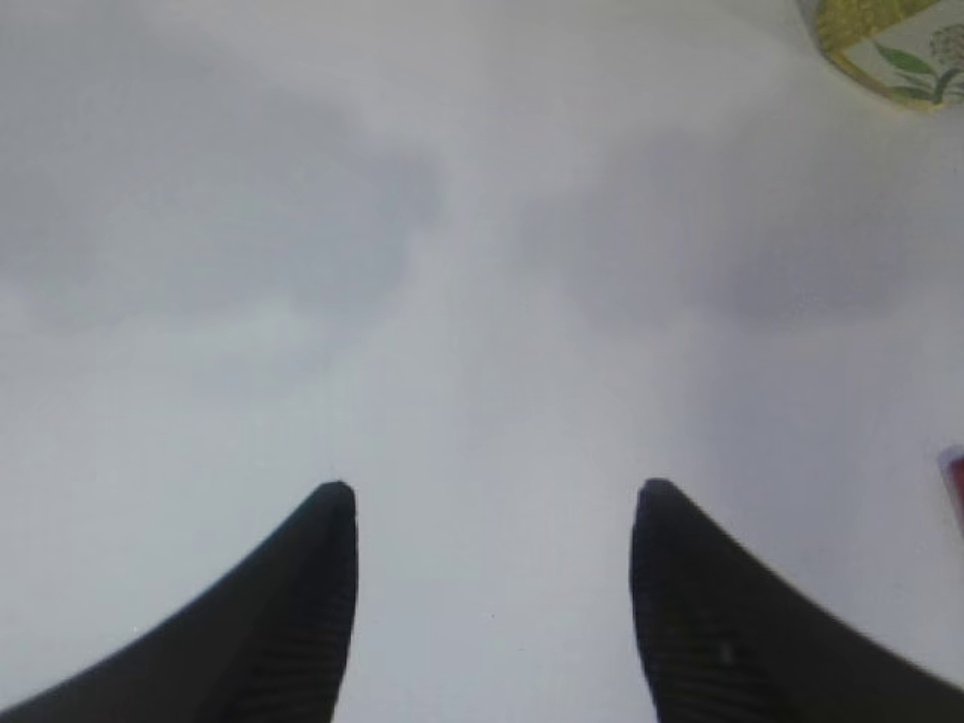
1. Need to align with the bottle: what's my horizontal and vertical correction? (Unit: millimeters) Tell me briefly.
Roughly 116 mm to the right and 74 mm up.
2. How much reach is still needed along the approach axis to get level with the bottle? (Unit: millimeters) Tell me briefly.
Approximately 129 mm.
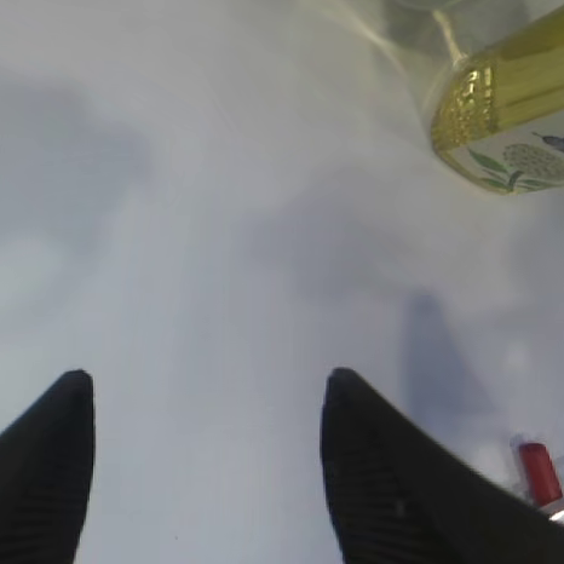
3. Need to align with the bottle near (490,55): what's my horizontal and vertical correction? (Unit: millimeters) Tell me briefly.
Roughly 124 mm to the right and 60 mm up.
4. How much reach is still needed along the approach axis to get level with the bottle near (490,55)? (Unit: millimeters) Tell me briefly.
Approximately 176 mm.
